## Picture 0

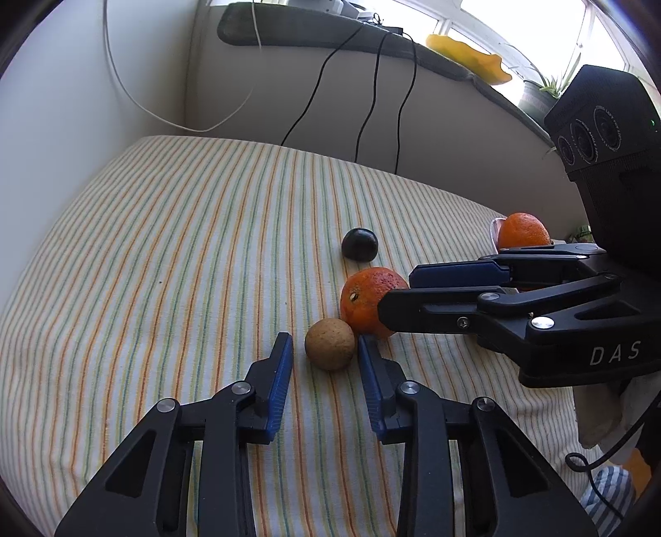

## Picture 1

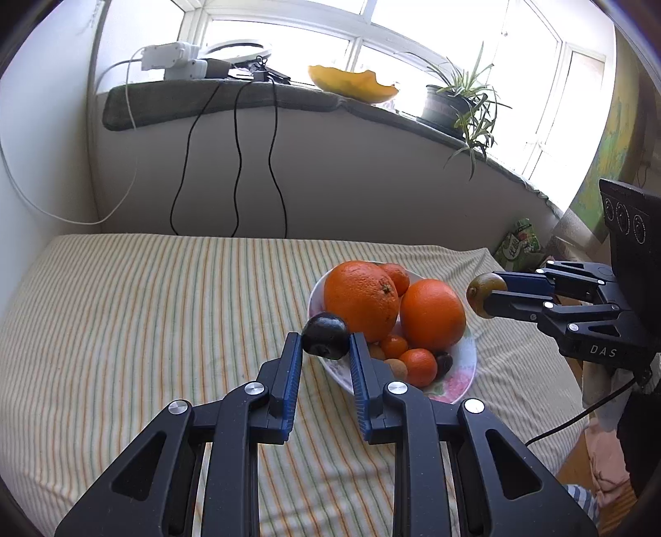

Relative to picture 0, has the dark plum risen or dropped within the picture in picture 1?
dropped
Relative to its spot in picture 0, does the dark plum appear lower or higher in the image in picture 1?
lower
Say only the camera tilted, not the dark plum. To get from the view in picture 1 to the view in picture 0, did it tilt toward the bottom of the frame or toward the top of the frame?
toward the bottom of the frame
